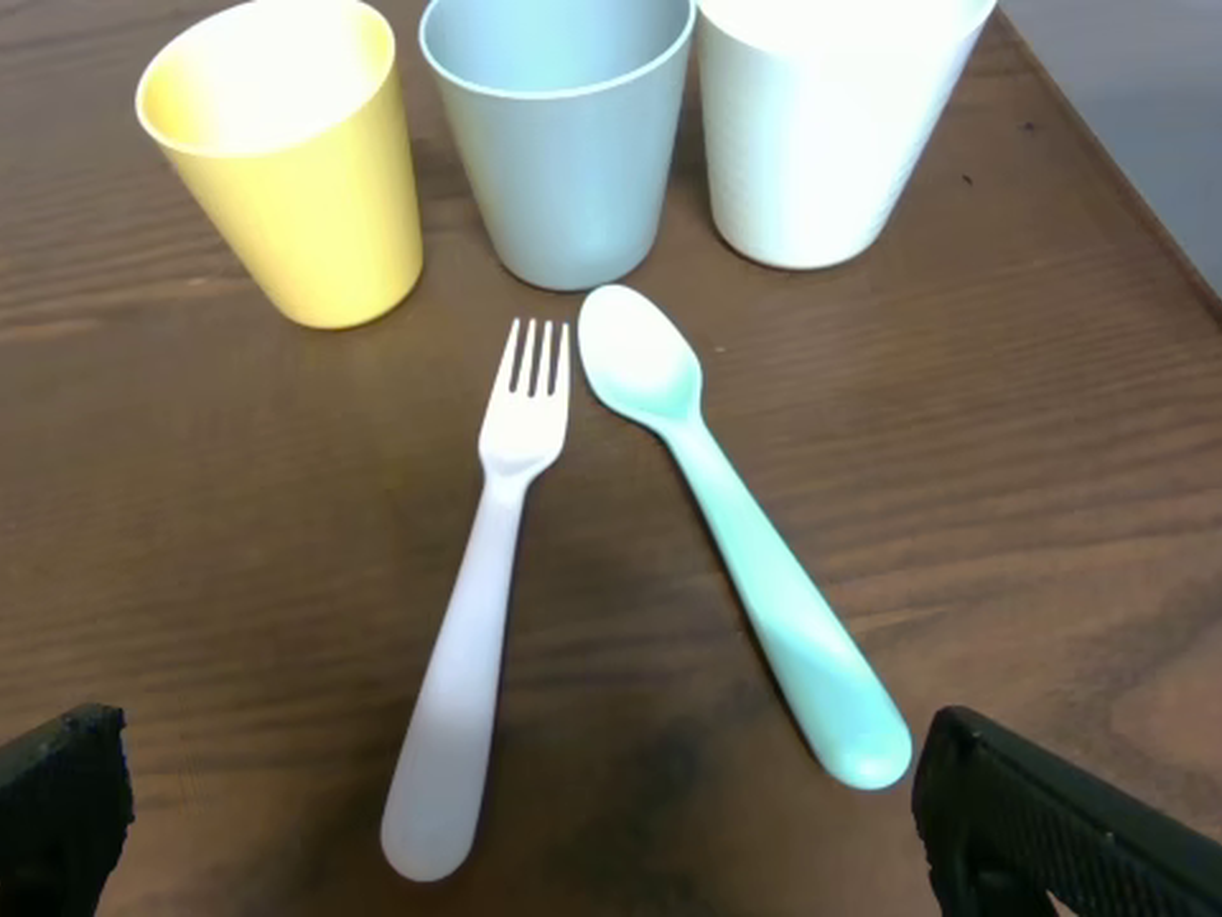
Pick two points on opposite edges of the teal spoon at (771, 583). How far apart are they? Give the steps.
Actual span ≈ 16.5 cm
Opposite edges: (594, 290), (892, 782)
Apparent span = sqrt((892 - 594)^2 + (782 - 290)^2) = 575 px
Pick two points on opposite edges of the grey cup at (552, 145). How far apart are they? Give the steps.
Actual span ≈ 6.4 cm
Opposite edges: (456, 145), (673, 145)
Apparent span = 673 - 456 = 217 px
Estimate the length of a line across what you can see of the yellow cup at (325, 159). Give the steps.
Actual span ≈ 6.5 cm
Opposite edges: (184, 180), (408, 148)
Apparent span = sqrt((408 - 184)^2 + (180 - 148)^2) = 226 px
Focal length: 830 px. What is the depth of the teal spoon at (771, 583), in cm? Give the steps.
Depth = focal length * actual span / apparent span = 830 * 16.5 / 575 = 23.8 cm
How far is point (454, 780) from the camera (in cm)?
19.7
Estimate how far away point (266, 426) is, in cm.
27.0
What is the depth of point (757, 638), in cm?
21.0
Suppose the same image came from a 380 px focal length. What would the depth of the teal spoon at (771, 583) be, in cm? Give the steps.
Depth = focal length * actual span / apparent span = 380 * 16.5 / 575 = 10.9 cm
